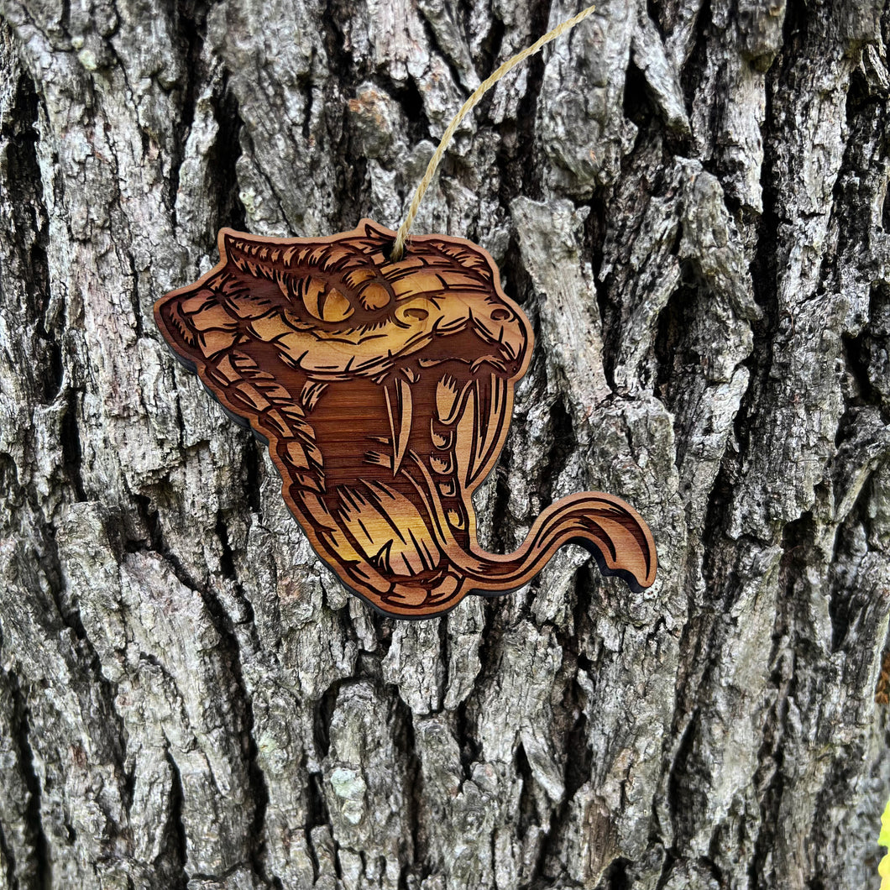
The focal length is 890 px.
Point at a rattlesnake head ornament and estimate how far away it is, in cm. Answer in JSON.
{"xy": [386, 409], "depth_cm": 15.5}
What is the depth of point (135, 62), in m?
0.162
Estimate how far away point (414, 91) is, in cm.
16.7
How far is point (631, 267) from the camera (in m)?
0.172
